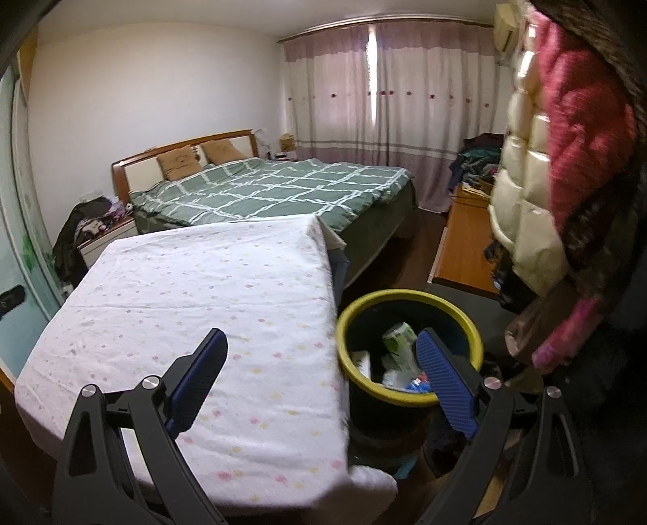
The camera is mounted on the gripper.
Seen from the camera, the surface at (251, 150) lies at a depth of 3.00 meters.
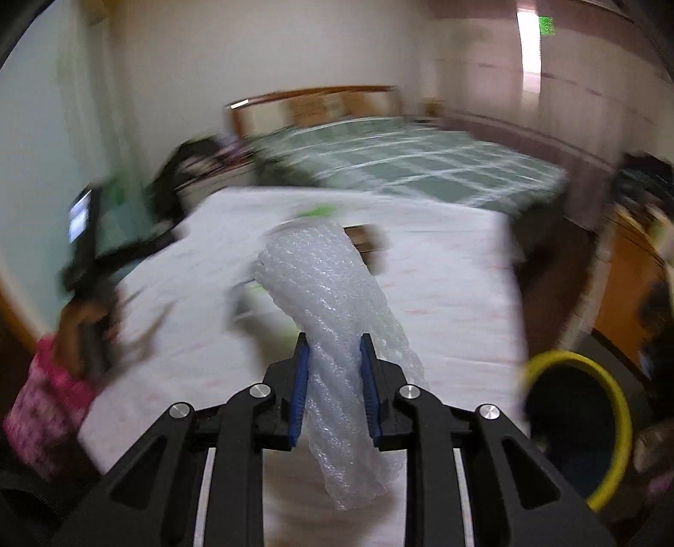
Seen from the camera, the surface at (299, 99) lies at a depth of 2.06 meters.
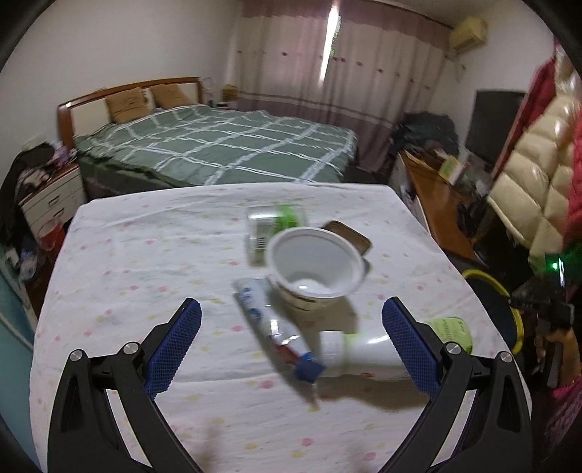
Seen from the camera, the surface at (365, 60) lies at a depth of 2.05 meters.
